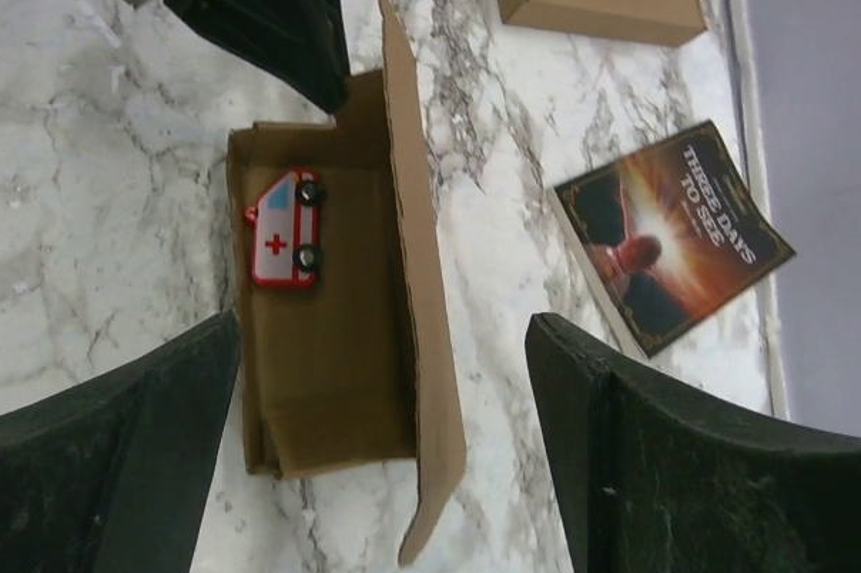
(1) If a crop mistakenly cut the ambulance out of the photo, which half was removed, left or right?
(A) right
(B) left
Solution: (B) left
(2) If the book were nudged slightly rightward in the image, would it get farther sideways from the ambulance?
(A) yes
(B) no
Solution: (A) yes
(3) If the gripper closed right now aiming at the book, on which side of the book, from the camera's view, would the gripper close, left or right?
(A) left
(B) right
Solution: (A) left
